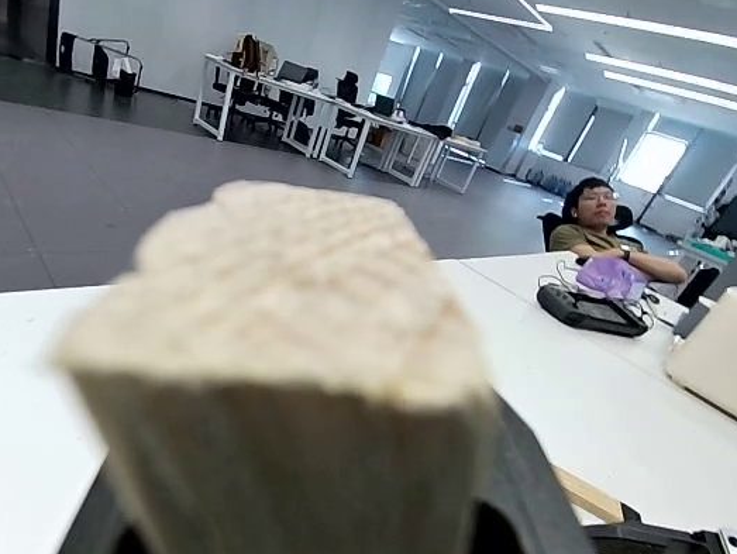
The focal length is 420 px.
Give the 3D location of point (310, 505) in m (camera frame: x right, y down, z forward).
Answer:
(-0.007, 0.027, 0.049)

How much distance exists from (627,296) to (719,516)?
0.561 m

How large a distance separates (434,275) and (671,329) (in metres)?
1.125

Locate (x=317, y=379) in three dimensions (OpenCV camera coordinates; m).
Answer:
(-0.005, 0.011, 0.043)

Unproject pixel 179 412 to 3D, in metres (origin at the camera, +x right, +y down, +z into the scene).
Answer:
(-0.020, 0.014, 0.043)

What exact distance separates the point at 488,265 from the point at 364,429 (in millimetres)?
964

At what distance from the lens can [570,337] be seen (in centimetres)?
71.9

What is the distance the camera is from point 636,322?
829 millimetres

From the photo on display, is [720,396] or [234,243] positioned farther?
[720,396]

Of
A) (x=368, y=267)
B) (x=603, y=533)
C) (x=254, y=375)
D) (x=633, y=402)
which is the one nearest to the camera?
(x=254, y=375)

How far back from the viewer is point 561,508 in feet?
0.193

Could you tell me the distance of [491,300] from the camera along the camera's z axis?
749mm

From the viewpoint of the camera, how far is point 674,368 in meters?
0.693

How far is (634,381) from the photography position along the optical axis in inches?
25.57

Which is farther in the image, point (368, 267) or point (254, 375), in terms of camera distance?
point (368, 267)

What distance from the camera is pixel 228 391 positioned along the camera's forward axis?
0.042 meters

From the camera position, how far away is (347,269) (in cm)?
6.1

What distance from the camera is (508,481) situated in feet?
0.198

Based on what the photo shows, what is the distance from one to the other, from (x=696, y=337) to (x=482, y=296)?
32.8cm

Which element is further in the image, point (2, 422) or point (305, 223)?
point (2, 422)

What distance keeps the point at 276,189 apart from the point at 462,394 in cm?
5.0

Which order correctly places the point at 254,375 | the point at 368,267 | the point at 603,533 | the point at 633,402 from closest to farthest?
1. the point at 254,375
2. the point at 368,267
3. the point at 603,533
4. the point at 633,402

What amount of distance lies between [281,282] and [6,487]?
10.90 inches
